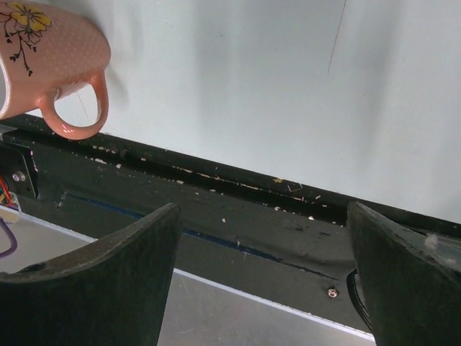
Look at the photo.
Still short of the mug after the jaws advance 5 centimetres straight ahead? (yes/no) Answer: Yes.
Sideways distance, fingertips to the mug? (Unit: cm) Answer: left by 15.3
